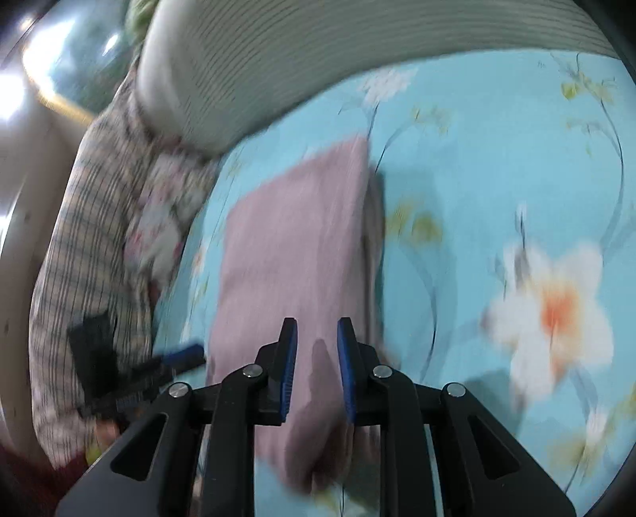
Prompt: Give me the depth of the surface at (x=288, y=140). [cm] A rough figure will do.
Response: 32 cm.

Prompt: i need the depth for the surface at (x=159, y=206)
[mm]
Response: 539 mm.

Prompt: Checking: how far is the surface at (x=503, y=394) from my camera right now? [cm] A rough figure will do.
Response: 10 cm.

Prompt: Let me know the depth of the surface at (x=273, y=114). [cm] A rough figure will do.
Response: 37 cm.

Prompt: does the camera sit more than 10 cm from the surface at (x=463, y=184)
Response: Yep.

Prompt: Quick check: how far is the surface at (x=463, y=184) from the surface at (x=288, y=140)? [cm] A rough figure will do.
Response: 26 cm.

